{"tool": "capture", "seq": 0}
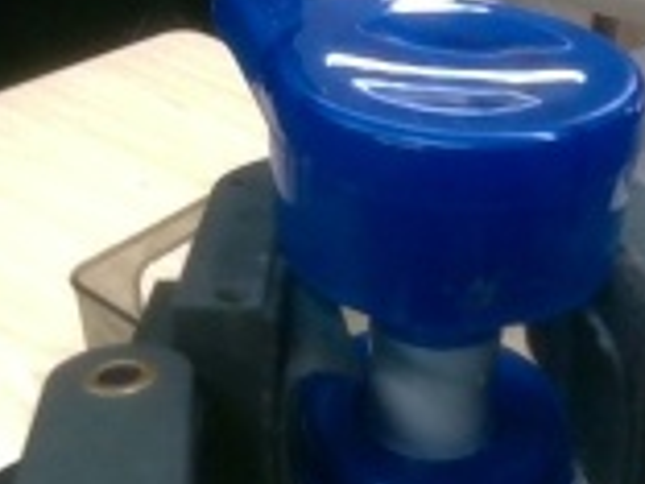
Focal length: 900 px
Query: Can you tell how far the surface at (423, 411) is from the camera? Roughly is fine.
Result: 0.08 m
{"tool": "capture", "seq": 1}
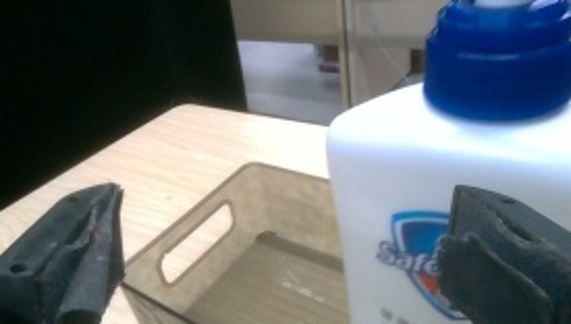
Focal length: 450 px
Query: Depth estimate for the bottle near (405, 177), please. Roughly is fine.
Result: 0.14 m
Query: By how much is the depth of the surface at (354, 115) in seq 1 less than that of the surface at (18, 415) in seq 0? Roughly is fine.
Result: 0.26 m
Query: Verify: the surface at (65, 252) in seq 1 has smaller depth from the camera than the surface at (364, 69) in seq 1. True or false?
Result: true
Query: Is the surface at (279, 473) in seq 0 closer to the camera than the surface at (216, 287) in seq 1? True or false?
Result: true
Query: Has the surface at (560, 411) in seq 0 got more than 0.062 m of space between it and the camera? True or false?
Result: true
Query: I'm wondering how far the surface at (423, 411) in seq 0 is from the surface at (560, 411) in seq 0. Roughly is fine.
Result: 0.02 m
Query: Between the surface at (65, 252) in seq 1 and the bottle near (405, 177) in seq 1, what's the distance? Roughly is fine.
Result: 0.10 m
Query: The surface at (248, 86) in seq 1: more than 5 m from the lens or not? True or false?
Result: false
